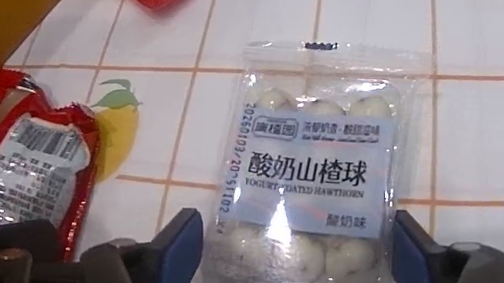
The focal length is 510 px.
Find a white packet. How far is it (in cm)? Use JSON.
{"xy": [297, 243], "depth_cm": 14.6}
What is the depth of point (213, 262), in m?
0.152
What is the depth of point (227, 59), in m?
0.212
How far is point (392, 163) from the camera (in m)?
0.150
